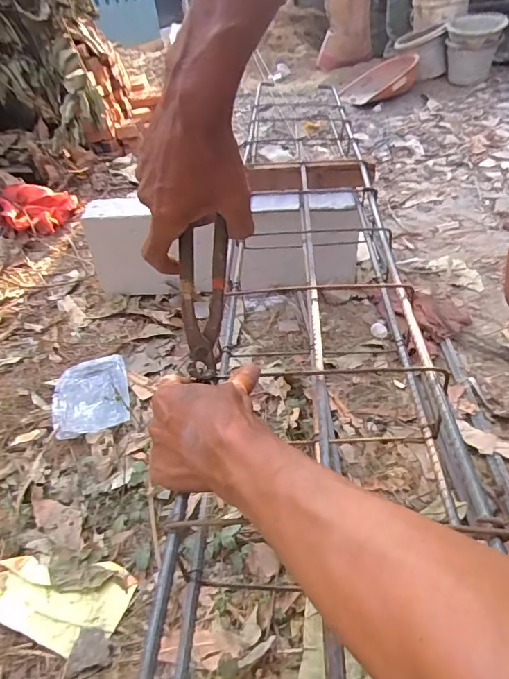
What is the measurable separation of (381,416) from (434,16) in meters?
2.288

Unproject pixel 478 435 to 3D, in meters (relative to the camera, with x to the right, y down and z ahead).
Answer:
(0.346, 0.150, 0.707)

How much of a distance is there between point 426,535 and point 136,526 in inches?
20.48

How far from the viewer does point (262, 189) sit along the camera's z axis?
959 mm

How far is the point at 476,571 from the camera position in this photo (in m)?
0.175

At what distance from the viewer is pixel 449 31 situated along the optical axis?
7.028 ft

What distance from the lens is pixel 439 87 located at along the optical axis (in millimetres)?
2172

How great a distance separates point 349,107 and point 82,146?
4.362ft

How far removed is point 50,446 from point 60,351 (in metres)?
0.239

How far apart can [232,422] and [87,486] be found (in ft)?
1.560

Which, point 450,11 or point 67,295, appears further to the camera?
point 450,11

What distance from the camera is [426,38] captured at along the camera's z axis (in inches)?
85.62

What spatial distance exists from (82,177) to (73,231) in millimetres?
236

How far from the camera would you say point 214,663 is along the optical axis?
482 millimetres

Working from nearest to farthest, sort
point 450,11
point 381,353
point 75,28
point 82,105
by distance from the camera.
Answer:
point 381,353 → point 82,105 → point 75,28 → point 450,11

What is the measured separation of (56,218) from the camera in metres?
1.266

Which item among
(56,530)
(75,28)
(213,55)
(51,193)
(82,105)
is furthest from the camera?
(75,28)

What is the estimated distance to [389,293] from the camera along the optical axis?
96.3 centimetres

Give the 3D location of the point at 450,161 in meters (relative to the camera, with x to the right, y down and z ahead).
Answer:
(0.689, -0.622, 1.639)

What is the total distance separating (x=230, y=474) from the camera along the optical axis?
0.302 metres

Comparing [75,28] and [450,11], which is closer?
[75,28]

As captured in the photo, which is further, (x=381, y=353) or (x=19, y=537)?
(x=381, y=353)

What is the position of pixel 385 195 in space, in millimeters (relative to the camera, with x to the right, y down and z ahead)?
(412, -453, 1467)
